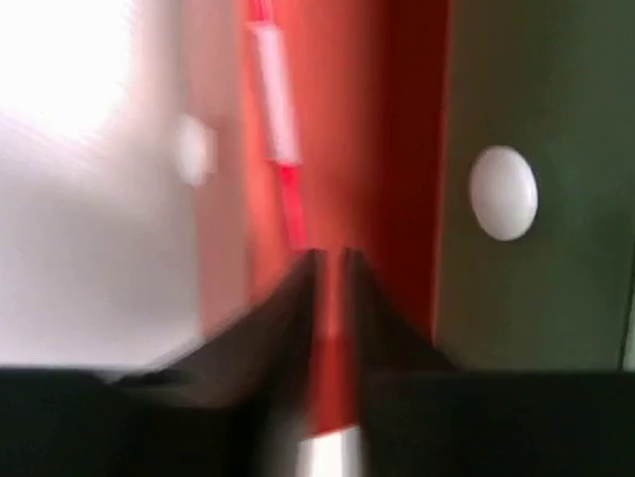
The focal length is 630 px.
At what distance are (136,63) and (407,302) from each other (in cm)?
16.1

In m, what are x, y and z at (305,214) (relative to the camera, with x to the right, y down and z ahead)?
(-0.004, -0.010, 0.245)

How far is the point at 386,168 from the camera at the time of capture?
0.831 feet

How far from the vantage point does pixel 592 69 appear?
0.402 ft

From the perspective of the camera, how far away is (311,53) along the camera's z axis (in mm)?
229

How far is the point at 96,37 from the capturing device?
27.3cm

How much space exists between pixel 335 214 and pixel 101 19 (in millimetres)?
135

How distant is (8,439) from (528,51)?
135 mm

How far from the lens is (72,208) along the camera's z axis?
0.959ft

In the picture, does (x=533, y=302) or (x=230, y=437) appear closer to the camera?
(x=230, y=437)

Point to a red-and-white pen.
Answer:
(272, 104)

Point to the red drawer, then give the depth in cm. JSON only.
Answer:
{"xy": [375, 8], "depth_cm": 23.2}

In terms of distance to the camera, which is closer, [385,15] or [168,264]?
[385,15]

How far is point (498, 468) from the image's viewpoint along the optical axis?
31 millimetres

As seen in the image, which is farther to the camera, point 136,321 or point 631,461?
point 136,321

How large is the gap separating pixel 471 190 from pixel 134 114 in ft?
0.609

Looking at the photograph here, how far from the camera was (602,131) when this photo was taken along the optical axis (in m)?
0.122

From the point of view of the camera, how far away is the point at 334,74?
23.5 centimetres

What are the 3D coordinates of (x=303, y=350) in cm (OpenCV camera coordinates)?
(-0.2, 1.8, 10.5)
